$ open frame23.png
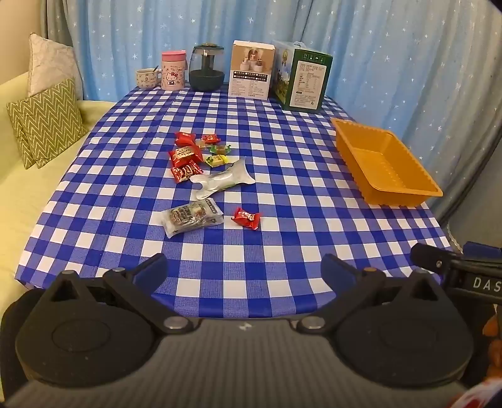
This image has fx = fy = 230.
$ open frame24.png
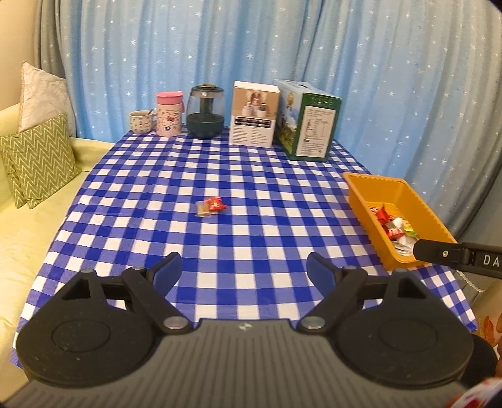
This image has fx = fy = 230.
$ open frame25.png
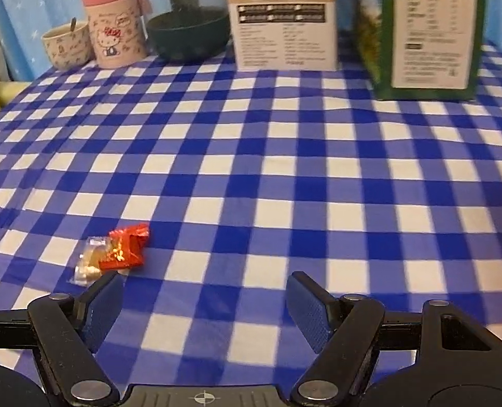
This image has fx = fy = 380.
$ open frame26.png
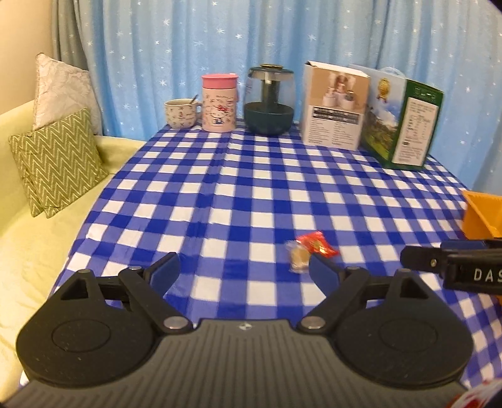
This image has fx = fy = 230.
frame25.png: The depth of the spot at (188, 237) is 11 inches.
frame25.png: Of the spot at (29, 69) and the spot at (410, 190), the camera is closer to the spot at (410, 190).
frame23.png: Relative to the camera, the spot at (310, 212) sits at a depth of 15 inches.
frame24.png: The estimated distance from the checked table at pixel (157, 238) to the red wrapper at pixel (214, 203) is 5 inches.
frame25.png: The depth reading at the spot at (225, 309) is 9 inches.
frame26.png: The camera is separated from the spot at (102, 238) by 10 inches.
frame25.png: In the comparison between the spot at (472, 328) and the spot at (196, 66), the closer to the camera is the spot at (472, 328).
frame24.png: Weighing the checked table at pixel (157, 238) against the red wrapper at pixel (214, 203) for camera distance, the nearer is the checked table.
